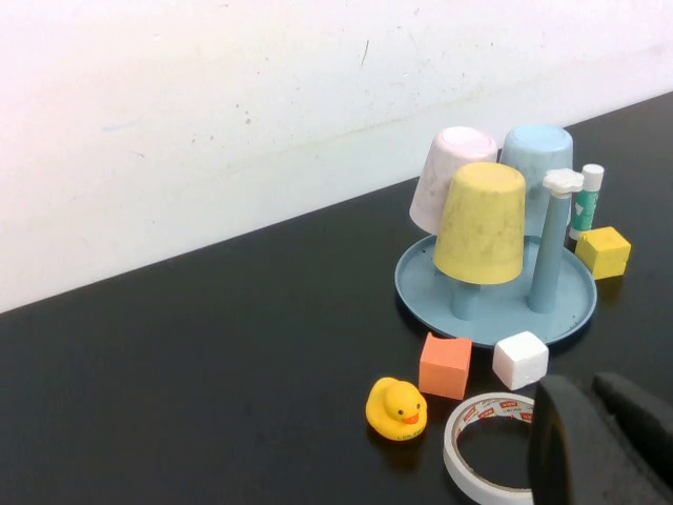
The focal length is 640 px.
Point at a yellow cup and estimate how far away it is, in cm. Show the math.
Position in the image: (480, 239)
Edge pixels: (476, 283), (486, 162)
Size in pixels = √((486 − 476)² + (283 − 162)²) = 121 px
Real size ≈ 10.2 cm
Distance from the camera = focal length × real size ÷ size in pixels = 640 × 10.2 ÷ 121 = 54.0 cm
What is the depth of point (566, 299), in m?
0.642
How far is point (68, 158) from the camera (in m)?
0.597
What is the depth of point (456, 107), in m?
0.867
